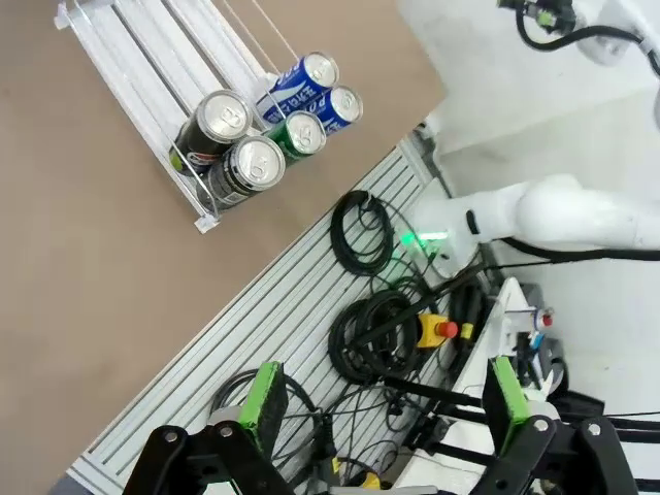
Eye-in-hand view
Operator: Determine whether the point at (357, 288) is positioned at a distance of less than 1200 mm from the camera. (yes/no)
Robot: yes
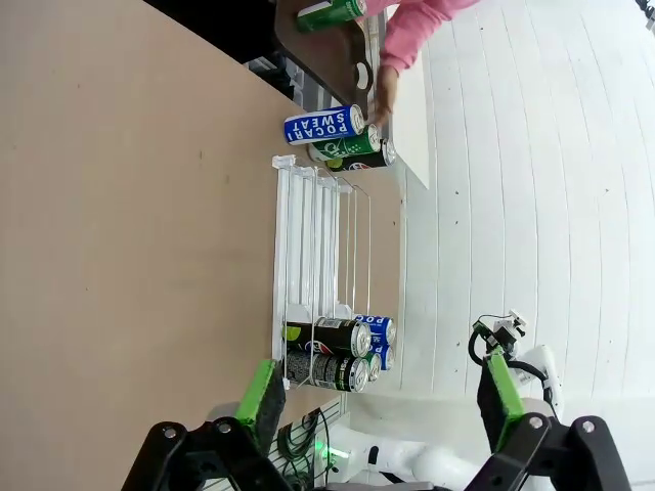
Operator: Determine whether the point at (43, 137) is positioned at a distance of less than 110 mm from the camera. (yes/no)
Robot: no
